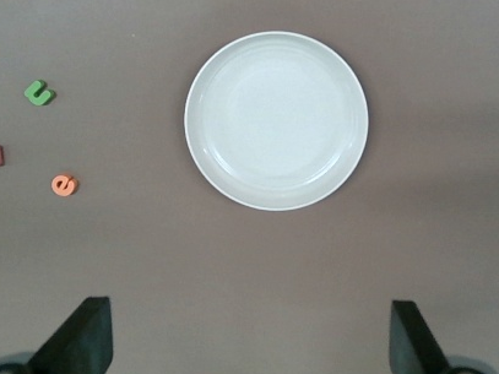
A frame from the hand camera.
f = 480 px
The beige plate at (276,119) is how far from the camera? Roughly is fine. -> 53 centimeters
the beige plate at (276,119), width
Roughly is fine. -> 20 centimeters
